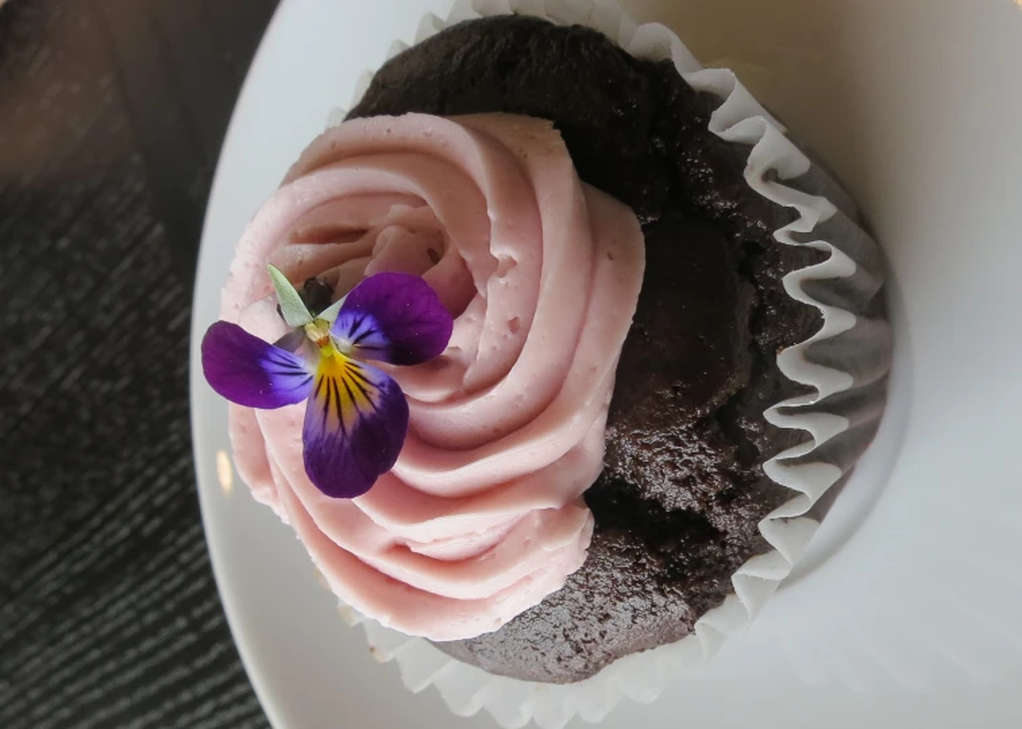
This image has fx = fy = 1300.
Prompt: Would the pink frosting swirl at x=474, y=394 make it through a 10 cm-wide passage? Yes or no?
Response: Yes.

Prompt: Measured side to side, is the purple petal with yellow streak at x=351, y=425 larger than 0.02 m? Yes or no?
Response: No.

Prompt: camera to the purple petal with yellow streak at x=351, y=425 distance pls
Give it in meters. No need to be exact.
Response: 0.12 m.

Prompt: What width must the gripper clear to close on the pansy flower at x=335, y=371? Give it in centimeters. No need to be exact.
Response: 2 cm.

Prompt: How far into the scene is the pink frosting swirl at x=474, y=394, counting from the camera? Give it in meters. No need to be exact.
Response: 0.13 m.

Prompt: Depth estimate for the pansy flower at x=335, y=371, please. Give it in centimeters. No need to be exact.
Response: 13 cm.

